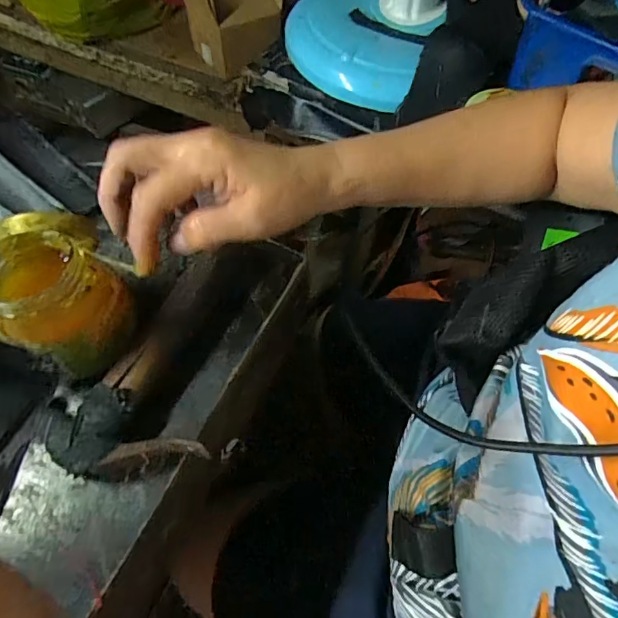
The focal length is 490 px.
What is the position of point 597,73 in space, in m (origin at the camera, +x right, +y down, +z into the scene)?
(0.311, -0.254, 0.476)

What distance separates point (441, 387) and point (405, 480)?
0.290ft

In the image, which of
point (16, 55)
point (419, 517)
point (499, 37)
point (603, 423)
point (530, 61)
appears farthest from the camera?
point (16, 55)

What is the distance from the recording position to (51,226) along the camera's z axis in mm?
290

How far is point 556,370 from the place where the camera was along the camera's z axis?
0.808 ft

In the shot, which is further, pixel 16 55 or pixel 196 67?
pixel 16 55

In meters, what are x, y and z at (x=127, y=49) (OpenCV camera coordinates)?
(-0.367, -0.541, 0.997)

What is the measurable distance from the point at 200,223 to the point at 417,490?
0.241m

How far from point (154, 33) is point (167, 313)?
88.6 centimetres

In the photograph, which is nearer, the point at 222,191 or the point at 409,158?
the point at 222,191

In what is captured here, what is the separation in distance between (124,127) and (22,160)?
90.3 centimetres

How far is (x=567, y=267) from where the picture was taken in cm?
32.8

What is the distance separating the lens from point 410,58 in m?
0.587

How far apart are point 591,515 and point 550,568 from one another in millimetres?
30

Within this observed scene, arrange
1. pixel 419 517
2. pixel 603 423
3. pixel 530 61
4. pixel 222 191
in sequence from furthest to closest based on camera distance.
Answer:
pixel 530 61 > pixel 419 517 > pixel 222 191 > pixel 603 423

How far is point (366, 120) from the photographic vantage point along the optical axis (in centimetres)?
62.0

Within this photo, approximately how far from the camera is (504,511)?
271 mm

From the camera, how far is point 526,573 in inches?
9.28

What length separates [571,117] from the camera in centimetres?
31.5

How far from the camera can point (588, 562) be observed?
0.679ft

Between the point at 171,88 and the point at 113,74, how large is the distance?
14.8 centimetres

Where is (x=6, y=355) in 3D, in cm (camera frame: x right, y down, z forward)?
(-10.4, 1.4, 18.5)

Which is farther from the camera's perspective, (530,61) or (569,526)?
(530,61)
